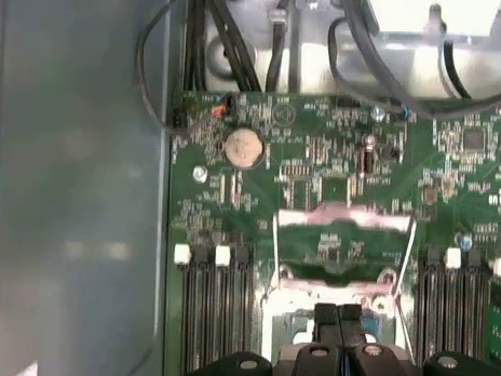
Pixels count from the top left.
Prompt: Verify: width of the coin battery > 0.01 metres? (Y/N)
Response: Y

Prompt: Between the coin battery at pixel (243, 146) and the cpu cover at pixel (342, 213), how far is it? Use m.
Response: 0.063 metres

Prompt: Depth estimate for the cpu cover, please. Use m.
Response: 0.226 metres

